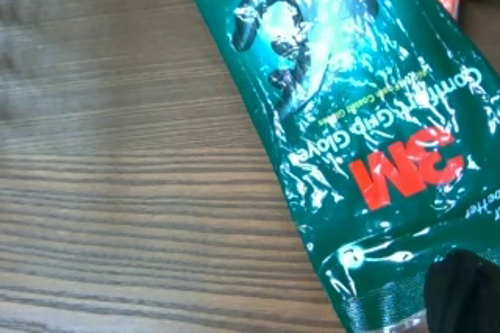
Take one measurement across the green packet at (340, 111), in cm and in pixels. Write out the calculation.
Physical size ≈ 12.6 cm
Opposite edges: (270, 157), (462, 34)
Size in pixels = √((462 − 270)² + (157 − 34)²) = 228 px
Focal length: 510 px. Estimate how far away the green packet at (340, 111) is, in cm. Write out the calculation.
Distance = focal length × physical size ÷ size in pixels = 510 × 12.6 ÷ 228 = 28.2 cm
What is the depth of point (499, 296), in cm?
7.8
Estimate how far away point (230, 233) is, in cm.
32.2
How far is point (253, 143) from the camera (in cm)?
32.9
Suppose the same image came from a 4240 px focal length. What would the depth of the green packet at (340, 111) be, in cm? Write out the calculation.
Distance = focal length × physical size ÷ size in pixels = 4240 × 12.6 ÷ 228 = 234.3 cm
